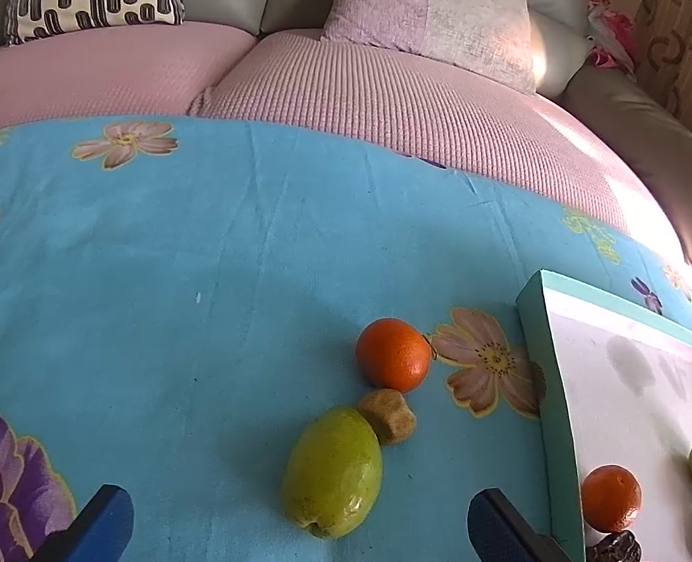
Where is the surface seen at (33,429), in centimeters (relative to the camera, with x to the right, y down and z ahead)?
(-13.5, 5.7, 12.8)

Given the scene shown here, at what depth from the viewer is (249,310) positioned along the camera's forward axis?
0.200 metres

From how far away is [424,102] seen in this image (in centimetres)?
46.2

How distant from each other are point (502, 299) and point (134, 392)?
0.224 m

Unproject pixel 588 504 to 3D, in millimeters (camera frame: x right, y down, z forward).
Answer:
(125, 101, 152)

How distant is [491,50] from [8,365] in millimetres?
794

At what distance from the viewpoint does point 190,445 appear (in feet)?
0.477

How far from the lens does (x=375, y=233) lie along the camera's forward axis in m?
0.264

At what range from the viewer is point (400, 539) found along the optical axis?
0.456 ft

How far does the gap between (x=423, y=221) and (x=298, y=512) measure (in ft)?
0.715

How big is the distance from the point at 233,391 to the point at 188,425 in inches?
1.02

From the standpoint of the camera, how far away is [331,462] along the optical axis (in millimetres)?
127

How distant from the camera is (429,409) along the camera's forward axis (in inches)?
7.36

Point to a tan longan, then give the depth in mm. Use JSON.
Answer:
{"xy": [388, 415], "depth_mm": 160}

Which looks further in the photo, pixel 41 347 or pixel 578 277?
pixel 578 277

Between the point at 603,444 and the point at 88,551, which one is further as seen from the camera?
the point at 603,444

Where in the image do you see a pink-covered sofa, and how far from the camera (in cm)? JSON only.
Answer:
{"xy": [357, 97], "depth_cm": 43.5}

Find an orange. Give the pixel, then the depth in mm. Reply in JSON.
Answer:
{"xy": [393, 354], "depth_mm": 173}

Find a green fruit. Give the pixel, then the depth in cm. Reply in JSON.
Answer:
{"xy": [334, 473], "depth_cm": 12.5}

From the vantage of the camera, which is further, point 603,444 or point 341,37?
point 341,37

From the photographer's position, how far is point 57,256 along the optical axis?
0.634 feet
